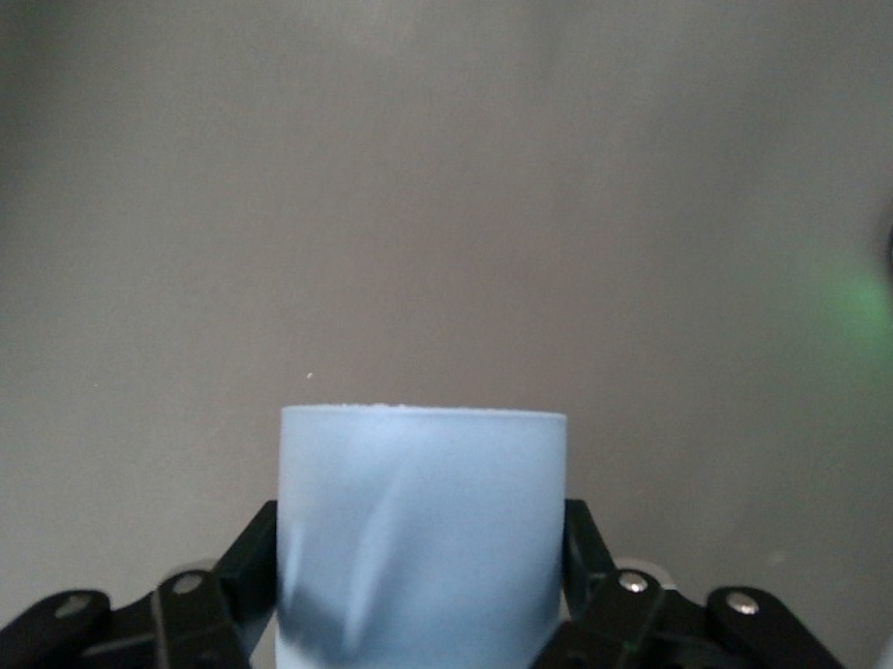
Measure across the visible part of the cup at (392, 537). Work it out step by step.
True span ≈ 6.9 cm
Edge pixels: (278, 536), (559, 539)
Apparent span = √((559 - 278)² + (539 - 536)²) = 281 px
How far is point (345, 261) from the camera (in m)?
0.492
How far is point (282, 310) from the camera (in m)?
0.501
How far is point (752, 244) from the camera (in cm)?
49.3
